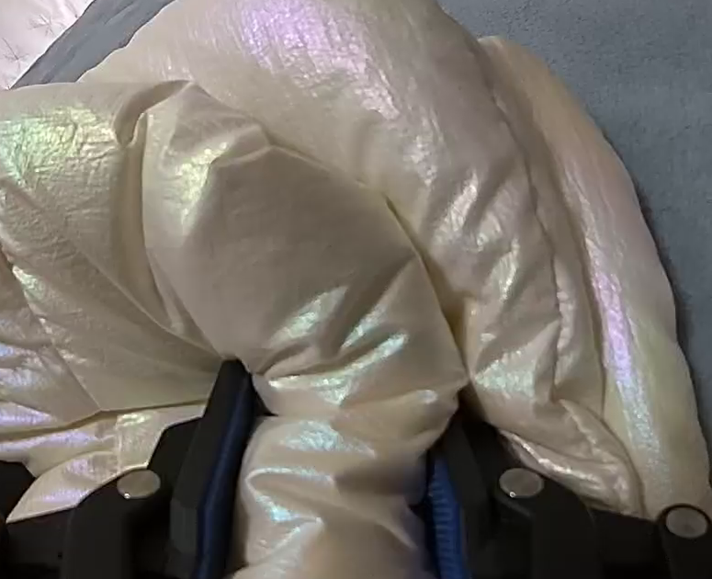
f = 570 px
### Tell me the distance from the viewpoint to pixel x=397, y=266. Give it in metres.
about 0.098 metres

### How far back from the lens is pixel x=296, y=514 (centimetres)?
about 8.2 centimetres

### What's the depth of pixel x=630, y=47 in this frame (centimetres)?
about 14.6 centimetres

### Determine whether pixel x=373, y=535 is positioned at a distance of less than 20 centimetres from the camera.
yep

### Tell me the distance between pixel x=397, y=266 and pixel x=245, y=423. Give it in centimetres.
about 3.9 centimetres

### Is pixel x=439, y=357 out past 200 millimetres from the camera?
nope

